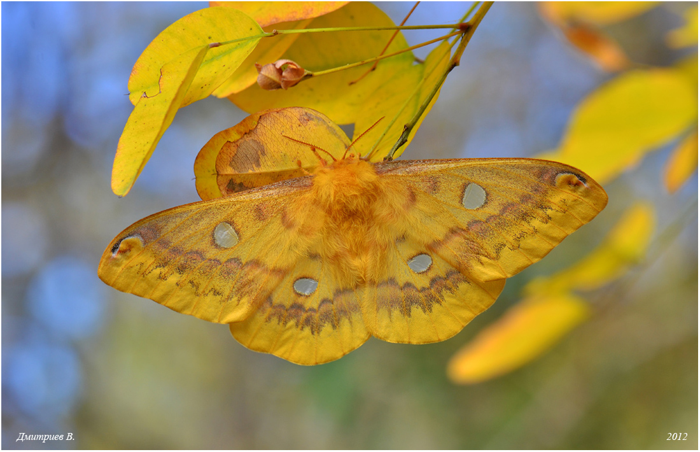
less depth (the leaf stem at pixel column 342, row 29 vs the yellow moth) = The leaf stem
3D distance between the yellow moth at pixel column 343, row 237 and the dried seed pod at pixel column 280, row 74 = 4 cm
the orange-tinged leaf at pixel column 266, row 151 distance from viewpoint = 10 cm
the dried seed pod range from camera = 10 cm
point column 373, row 244 camera depth = 11 cm
dist the orange-tinged leaf at pixel column 266, row 151 to the leaf stem at pixel column 342, row 29 = 3 cm
